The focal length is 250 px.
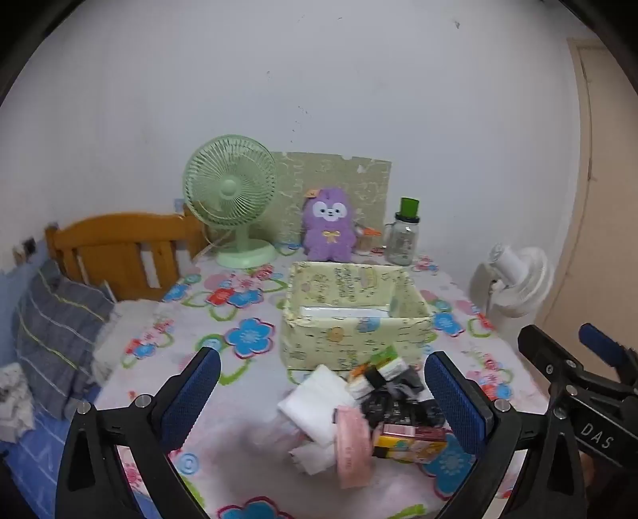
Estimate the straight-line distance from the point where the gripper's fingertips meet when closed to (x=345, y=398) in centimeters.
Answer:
16.9

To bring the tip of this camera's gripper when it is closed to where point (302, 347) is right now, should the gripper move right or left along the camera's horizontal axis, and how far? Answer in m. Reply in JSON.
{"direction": "left", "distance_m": 0.024}

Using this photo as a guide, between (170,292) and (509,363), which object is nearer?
(509,363)

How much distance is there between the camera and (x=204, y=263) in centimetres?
60.5

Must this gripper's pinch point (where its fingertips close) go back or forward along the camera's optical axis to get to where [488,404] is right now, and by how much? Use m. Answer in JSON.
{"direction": "back", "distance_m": 0.068}

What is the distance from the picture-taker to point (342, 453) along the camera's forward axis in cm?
19.9

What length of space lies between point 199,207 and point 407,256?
0.549 m

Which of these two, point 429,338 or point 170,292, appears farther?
point 170,292

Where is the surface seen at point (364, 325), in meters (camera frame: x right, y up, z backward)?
(0.051, -0.055, -0.286)

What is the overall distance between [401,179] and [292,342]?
62.7cm

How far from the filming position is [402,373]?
26.7 centimetres

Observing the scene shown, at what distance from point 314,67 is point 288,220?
49.0cm

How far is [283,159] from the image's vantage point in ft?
2.124

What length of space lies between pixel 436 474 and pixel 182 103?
99.2 centimetres

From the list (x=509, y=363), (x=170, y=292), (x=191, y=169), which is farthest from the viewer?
(x=170, y=292)

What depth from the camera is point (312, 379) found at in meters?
0.267

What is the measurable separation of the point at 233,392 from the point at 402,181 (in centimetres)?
71.6

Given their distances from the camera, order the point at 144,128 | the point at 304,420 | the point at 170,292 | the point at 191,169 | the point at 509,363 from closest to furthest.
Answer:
the point at 304,420, the point at 509,363, the point at 191,169, the point at 170,292, the point at 144,128

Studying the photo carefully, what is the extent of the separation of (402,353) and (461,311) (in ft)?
0.853

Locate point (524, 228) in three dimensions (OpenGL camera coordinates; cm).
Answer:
(89.6, 22.2, -79.1)

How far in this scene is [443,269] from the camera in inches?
33.63

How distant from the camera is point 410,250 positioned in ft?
2.137

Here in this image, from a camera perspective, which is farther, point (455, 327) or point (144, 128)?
point (144, 128)

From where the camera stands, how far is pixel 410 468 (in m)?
0.200

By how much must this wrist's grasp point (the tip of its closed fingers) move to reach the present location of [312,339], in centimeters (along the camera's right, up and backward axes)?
(-1.1, -3.8, -16.0)

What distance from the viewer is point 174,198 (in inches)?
25.87

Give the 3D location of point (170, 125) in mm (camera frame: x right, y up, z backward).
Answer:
(-469, 476, -543)
